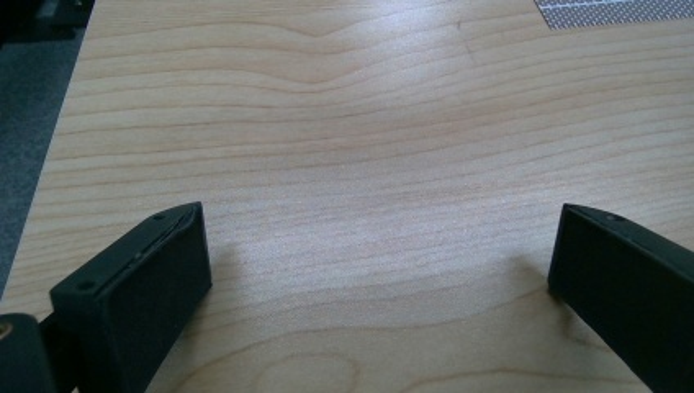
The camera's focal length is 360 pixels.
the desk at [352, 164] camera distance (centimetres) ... 11
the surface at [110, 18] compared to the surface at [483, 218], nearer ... surface at [483, 218]
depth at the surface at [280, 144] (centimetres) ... 12
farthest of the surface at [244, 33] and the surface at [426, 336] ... surface at [244, 33]
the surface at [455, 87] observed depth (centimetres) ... 13
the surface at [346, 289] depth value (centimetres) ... 9
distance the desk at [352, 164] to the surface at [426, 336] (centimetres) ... 5
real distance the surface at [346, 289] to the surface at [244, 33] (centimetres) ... 11
